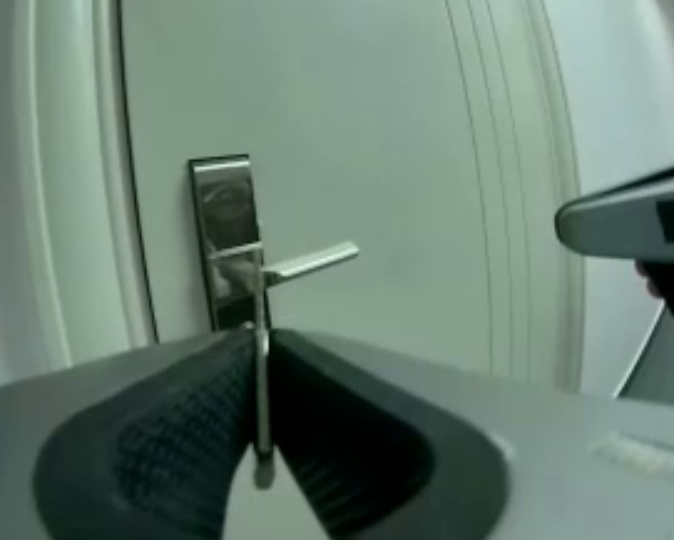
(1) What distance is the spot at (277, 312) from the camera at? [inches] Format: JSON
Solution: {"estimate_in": 17.3}
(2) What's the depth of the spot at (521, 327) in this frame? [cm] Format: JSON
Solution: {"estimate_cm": 77.9}
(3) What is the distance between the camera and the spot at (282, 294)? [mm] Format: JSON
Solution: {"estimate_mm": 438}
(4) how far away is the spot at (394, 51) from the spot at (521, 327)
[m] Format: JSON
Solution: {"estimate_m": 0.595}
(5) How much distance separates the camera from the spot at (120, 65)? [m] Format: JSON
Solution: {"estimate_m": 0.290}
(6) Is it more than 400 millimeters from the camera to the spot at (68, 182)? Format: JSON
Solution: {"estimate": false}
